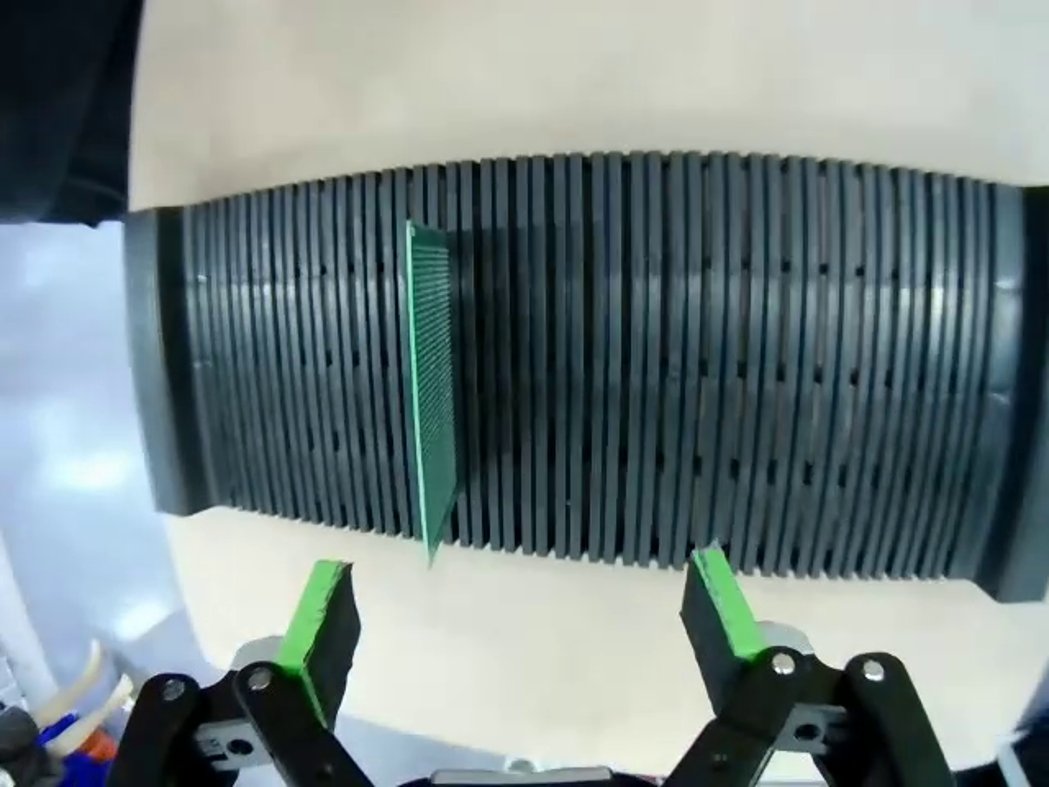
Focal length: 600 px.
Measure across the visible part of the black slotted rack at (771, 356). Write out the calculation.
Physical size ≈ 17.9 cm
Opposite edges: (572, 558), (610, 153)
Apparent size = √((610 - 572)² + (558 - 153)²) = 407 px
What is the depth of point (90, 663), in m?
1.94
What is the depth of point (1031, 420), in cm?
18.2
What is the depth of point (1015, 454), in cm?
19.2
